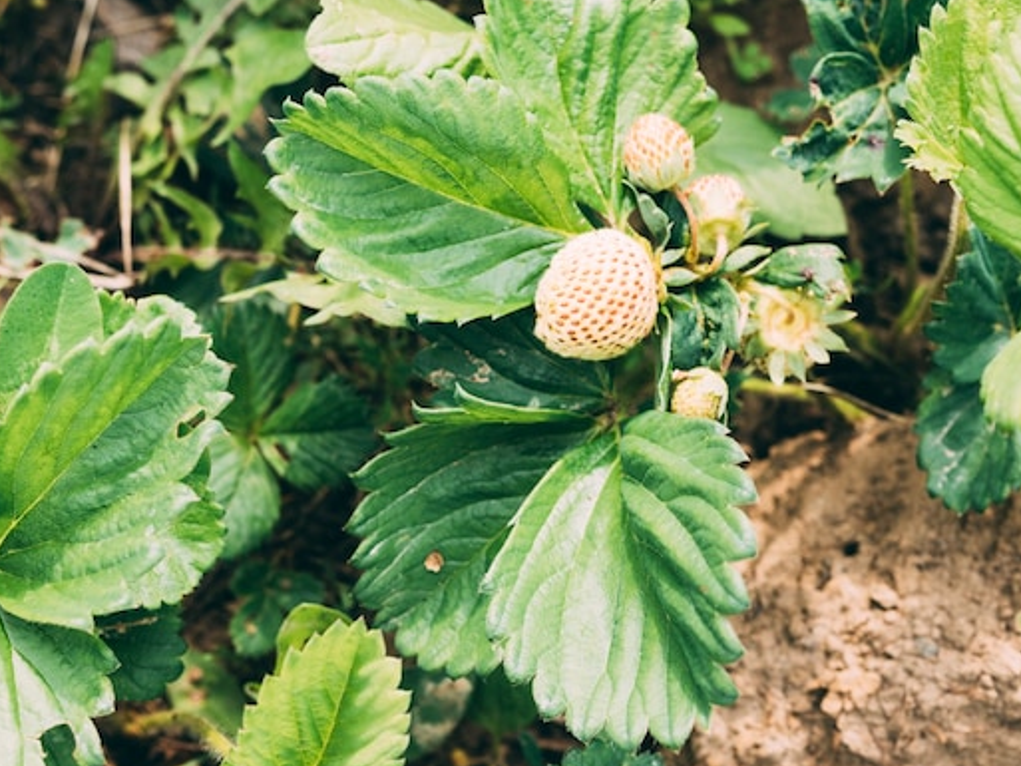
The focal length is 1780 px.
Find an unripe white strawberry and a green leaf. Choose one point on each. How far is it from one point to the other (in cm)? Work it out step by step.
Unripe white strawberry: at (598, 297), depth: about 32.5 cm
Green leaf: at (627, 579), depth: about 33.4 cm
Difference in the image plane: about 5.3 cm
Depth difference = 33.4 - 32.5 = 0.9 cm
Total distance = sqrt(difference in the image plane^2 + depth difference^2) = sqrt(5.3^2 + 0.9^2) = 5.4 cm
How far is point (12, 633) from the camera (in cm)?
33.0
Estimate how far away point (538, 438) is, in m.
0.36
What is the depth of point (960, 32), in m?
0.33
